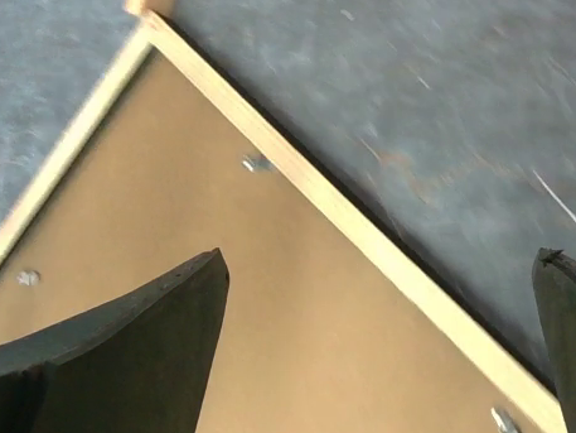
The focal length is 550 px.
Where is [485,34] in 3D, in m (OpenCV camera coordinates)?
(0.102, -0.094, 0.267)

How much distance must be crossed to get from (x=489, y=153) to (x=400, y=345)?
111 millimetres

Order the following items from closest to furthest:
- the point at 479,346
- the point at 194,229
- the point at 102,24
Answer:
the point at 479,346 < the point at 194,229 < the point at 102,24

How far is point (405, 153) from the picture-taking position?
286mm

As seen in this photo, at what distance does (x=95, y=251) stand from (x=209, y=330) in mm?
259

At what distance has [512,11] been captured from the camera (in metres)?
0.261

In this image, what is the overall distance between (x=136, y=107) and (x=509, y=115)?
235mm

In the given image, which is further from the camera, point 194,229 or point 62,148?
point 62,148

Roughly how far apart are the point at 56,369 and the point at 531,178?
0.233m

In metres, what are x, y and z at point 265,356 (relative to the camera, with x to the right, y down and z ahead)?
(-0.011, 0.080, 0.321)

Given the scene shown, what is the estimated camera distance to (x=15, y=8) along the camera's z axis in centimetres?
43.7

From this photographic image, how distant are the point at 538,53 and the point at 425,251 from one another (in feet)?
0.381

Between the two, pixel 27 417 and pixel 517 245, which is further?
pixel 517 245

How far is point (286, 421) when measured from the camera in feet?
1.030

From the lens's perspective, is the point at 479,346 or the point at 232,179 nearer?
the point at 479,346

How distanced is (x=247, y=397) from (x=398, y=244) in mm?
126

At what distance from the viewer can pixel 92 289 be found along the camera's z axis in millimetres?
377

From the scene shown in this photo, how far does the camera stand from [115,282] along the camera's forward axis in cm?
36.9

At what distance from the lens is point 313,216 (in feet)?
1.021

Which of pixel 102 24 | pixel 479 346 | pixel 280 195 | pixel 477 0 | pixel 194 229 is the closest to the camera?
pixel 479 346

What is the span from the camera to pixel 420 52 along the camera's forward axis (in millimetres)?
284

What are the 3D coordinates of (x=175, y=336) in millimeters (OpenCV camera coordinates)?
(-22, 25, 119)

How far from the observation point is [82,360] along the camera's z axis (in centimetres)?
8.6
